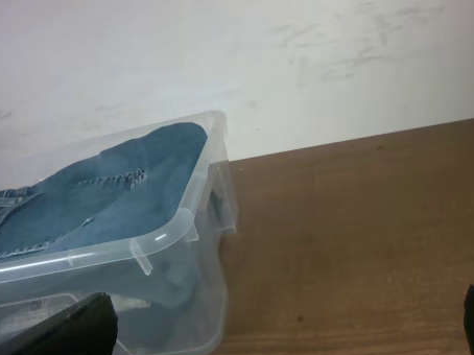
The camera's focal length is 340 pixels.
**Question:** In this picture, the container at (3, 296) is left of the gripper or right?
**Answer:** Left.

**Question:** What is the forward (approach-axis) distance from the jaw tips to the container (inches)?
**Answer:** About 4.3 inches.

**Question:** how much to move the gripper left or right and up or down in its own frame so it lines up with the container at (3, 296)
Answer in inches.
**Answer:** 7.6 inches left, 3.8 inches down.

